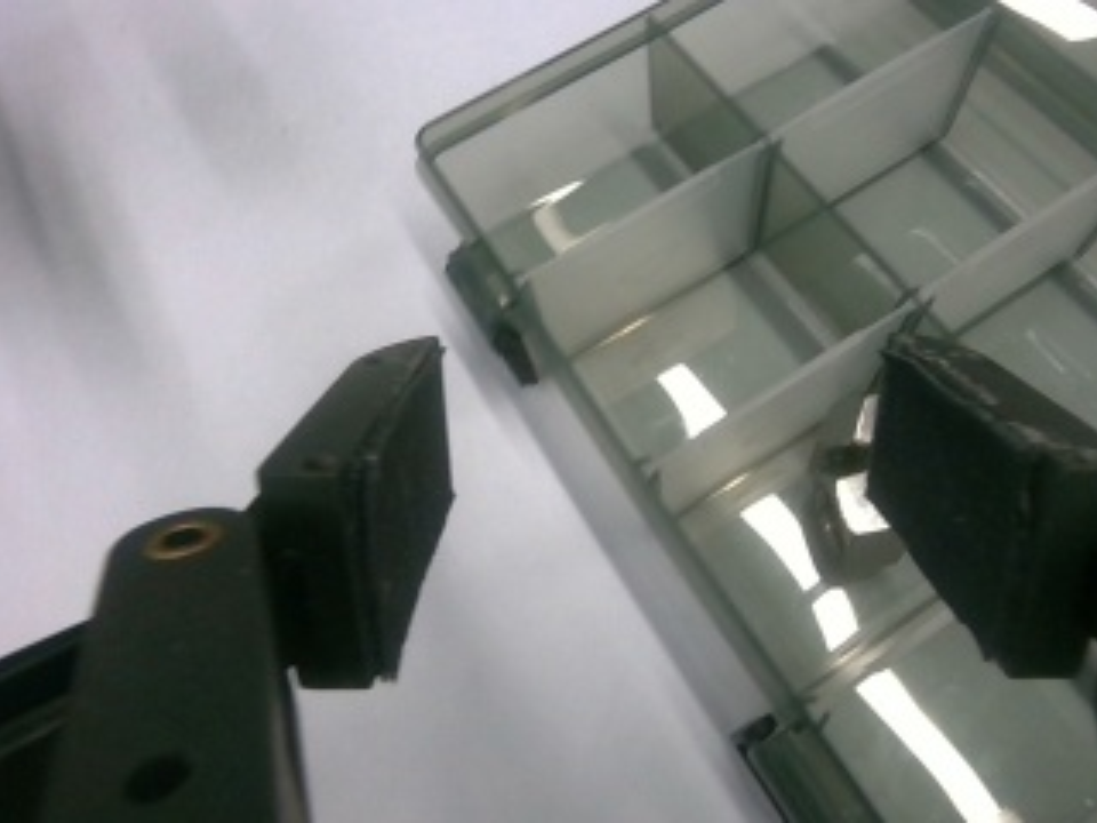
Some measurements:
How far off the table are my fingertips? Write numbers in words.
Six centimetres
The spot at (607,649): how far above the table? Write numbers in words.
Zero centimetres
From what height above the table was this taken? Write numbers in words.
Seventeen centimetres
